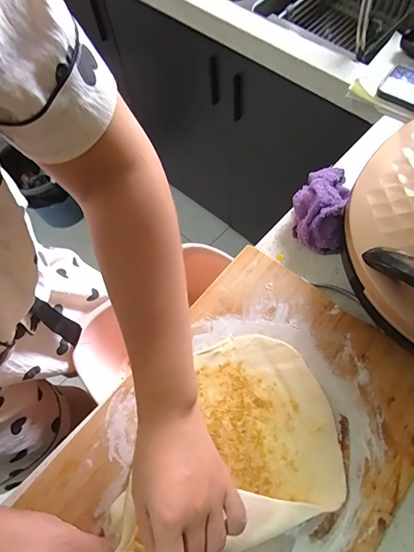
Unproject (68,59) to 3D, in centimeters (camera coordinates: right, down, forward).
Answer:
(-8.1, -12.6, 22.4)

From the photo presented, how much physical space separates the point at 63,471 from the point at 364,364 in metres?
0.351

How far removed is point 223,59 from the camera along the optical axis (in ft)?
2.899

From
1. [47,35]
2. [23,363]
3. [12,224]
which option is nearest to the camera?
[47,35]

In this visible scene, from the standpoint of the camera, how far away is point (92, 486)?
1.220 ft

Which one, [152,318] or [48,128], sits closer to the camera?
[48,128]

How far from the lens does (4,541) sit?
280 mm

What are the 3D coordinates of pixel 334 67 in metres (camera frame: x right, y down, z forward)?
(0.247, -0.399, 0.705)

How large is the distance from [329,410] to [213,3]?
85.1 cm

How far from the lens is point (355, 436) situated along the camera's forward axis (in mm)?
375

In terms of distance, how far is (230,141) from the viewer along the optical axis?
1257mm

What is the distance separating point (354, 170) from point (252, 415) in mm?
652

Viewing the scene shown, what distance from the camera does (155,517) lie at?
271 millimetres

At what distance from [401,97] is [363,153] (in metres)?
0.135

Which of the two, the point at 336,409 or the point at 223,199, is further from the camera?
the point at 223,199

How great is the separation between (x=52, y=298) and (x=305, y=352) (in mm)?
336

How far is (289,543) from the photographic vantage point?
335mm

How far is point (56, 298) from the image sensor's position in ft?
1.657

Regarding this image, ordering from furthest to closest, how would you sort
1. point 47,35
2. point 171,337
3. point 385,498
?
point 385,498 → point 171,337 → point 47,35

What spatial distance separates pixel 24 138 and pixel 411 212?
380mm

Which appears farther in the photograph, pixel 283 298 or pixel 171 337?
pixel 283 298

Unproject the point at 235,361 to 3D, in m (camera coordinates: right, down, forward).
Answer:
(0.033, 0.101, 0.420)

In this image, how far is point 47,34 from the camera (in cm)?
21.4
